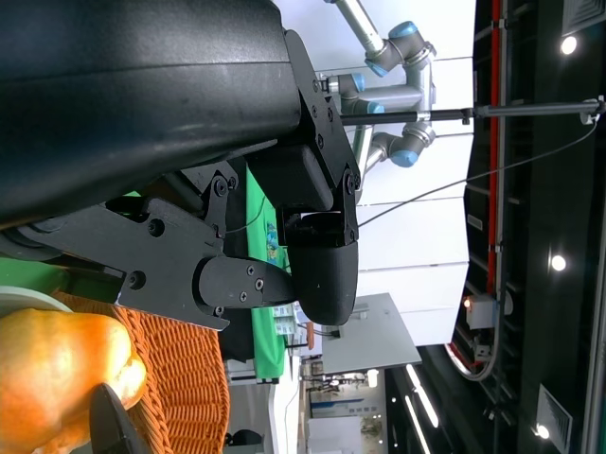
> What depth does the camera see the surface at (536, 134) at (metres)? Use a full sentence.
From where the picture was taken, the surface at (536, 134) is about 3.6 m away.
> What depth does the camera see the surface at (526, 435) at (metres)? Use a full sentence.
From where the picture was taken, the surface at (526, 435) is about 4.3 m away.
> What depth does the camera see the surface at (476, 316) at (metres)? Use a full sentence.
From where the picture was taken, the surface at (476, 316) is about 5.0 m away.
> What depth does the camera see the surface at (369, 248) at (metres)? Use a full sentence.
From where the picture was taken, the surface at (369, 248) is about 2.3 m away.
> What depth does the camera see the surface at (441, 387) at (metres)? Use a full sentence.
From where the picture was taken, the surface at (441, 387) is about 5.5 m away.
> What depth does the camera see the surface at (330, 331) at (metres)? Use a full sentence.
From where the picture was taken, the surface at (330, 331) is about 1.6 m away.
> Compute the depth of the surface at (312, 410) in camera coordinates. Answer in metres. Use a full sentence.
Looking through the camera, the surface at (312, 410) is about 5.2 m away.
> Please estimate how far the surface at (312, 410) lies from the surface at (369, 248). Answer in metres. Use a full sentence.
A straight line from the surface at (312, 410) to the surface at (369, 248) would be 3.9 m long.
